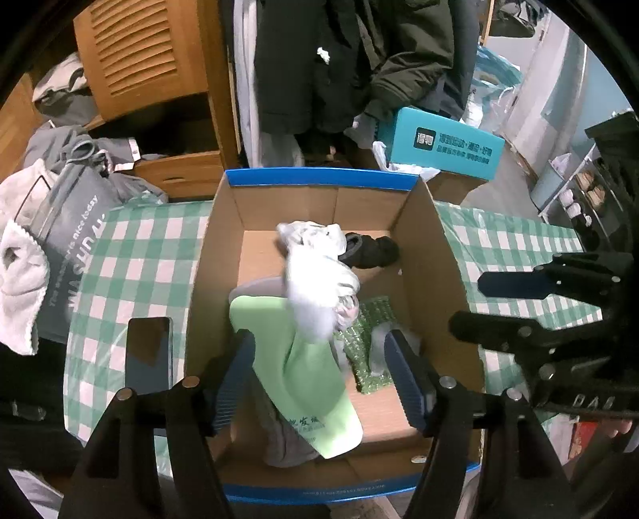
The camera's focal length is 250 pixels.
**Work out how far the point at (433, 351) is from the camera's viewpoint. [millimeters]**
227

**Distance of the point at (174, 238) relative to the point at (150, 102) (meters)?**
0.478

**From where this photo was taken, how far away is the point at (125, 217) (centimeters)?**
32.7

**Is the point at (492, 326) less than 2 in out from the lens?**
No.

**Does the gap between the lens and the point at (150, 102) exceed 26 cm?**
Yes.

